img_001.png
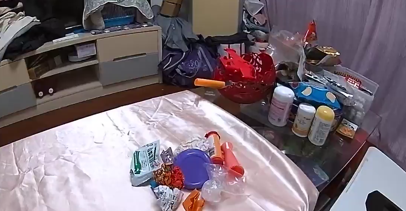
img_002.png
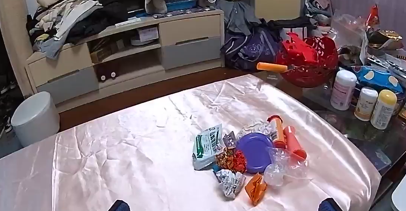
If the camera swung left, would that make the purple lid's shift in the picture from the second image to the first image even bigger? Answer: no
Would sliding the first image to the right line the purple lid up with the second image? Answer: yes
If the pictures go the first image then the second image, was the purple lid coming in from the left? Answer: yes
